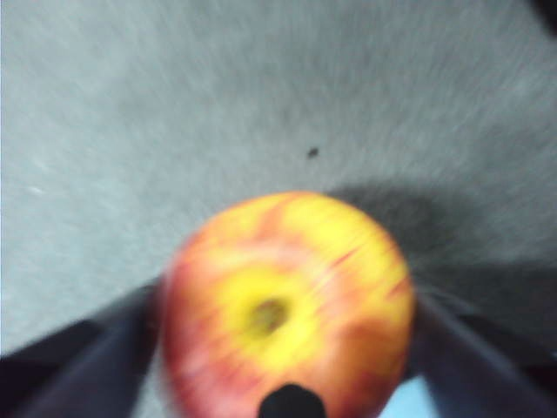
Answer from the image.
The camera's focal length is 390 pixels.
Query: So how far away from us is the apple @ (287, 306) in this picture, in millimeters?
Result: 91 millimeters
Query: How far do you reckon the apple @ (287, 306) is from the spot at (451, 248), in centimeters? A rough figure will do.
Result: 9 centimeters
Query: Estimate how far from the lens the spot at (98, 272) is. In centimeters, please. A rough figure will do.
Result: 16 centimeters
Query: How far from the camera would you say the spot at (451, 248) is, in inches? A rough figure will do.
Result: 6 inches
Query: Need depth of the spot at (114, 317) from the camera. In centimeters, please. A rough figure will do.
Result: 10 centimeters
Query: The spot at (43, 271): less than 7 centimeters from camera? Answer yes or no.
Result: no
